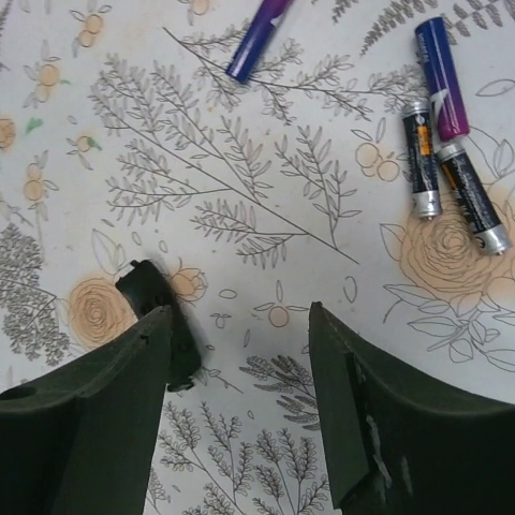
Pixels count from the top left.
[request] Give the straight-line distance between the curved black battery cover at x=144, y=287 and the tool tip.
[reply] 68 mm.
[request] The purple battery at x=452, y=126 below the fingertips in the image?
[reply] No.
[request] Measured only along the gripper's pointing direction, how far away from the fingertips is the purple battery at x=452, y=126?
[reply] 51 mm.
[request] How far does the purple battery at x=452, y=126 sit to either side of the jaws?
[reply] Right: 75 mm.
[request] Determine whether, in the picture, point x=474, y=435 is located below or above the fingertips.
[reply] Below.
